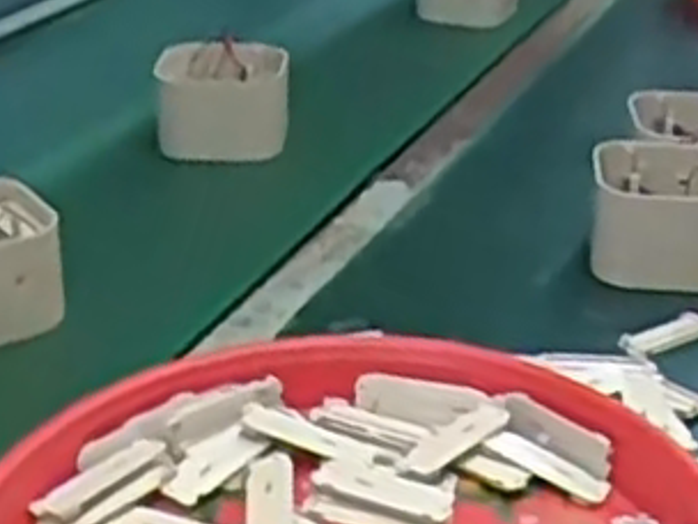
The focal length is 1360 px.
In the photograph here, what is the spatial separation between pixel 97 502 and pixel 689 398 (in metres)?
0.275

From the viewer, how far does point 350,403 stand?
0.624 metres

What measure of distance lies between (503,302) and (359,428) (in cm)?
20.7

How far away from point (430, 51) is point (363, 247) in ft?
1.847

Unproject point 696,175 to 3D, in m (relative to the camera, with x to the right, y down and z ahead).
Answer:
(0.203, -0.050, 0.782)

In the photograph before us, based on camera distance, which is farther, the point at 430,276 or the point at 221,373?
the point at 430,276

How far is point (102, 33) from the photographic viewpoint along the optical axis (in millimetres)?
1245

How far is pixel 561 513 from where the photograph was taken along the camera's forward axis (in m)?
0.565

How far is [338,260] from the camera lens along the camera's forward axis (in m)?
0.772

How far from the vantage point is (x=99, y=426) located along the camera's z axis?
0.591 metres

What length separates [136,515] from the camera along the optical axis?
1.814 feet

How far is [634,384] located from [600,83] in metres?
0.477

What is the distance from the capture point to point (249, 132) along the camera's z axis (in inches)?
36.45

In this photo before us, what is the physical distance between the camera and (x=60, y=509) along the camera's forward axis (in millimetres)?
550

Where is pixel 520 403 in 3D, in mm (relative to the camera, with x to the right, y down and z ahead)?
(76, 63, 605)

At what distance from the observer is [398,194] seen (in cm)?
85.2

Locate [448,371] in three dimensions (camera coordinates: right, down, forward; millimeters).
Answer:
(46, 50, 625)

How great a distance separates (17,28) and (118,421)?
68.3cm

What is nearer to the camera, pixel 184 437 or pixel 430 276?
pixel 184 437

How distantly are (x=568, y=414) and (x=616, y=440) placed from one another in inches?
1.04
